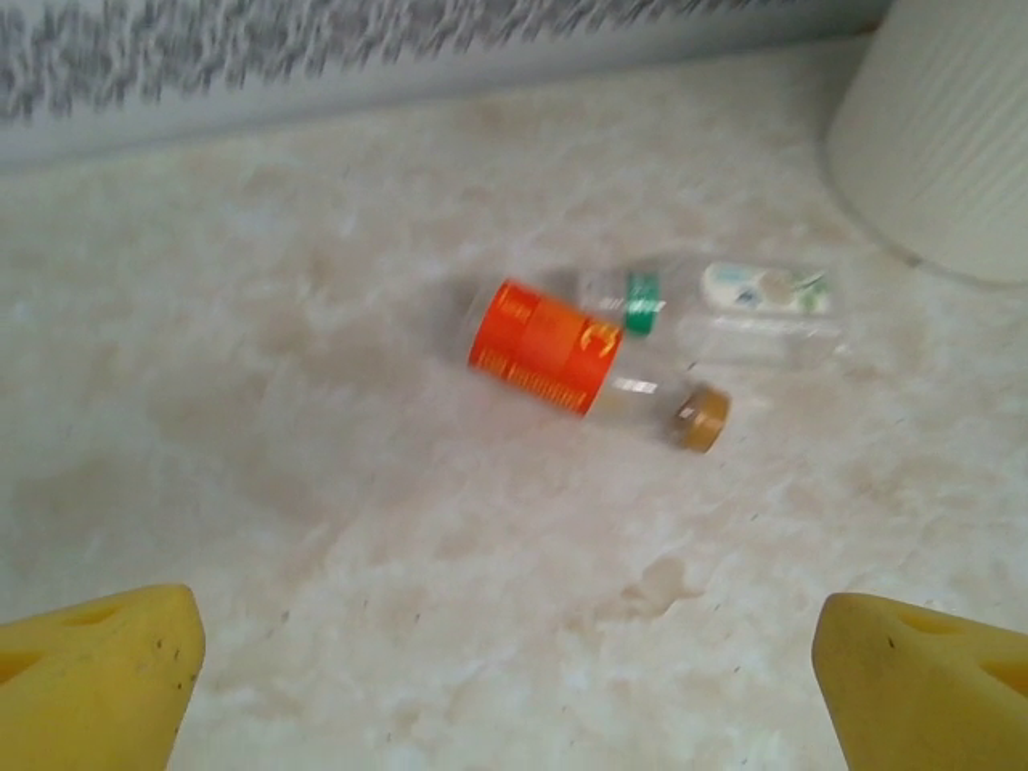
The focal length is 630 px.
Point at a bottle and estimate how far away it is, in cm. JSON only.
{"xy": [572, 360], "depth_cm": 34.8}
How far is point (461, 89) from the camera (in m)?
0.543
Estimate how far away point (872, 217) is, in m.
0.482
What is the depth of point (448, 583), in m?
0.340
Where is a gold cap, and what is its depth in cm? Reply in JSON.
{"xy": [704, 410], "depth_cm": 35.9}
